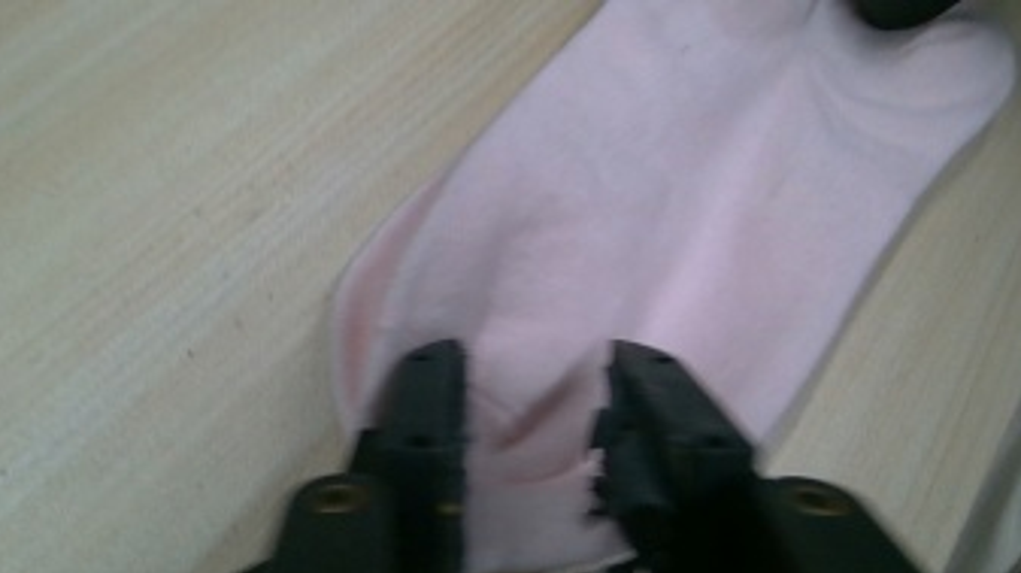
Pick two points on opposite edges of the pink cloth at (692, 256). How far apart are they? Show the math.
True size ≈ 7.9 cm
Opposite edges: (528, 90), (809, 375)
Size in pixels = √((809 − 528)² + (375 − 90)²) = 400 px
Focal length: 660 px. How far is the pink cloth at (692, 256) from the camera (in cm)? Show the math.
Distance from the camera = focal length × true size / size in pixels = 660 × 7.9 / 400 = 13.0 cm
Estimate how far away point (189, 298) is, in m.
0.120
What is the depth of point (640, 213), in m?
0.124
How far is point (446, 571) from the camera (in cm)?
7.2
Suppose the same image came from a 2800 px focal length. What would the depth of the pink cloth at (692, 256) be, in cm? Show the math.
Distance from the camera = focal length × true size / size in pixels = 2800 × 7.9 / 400 = 55.3 cm
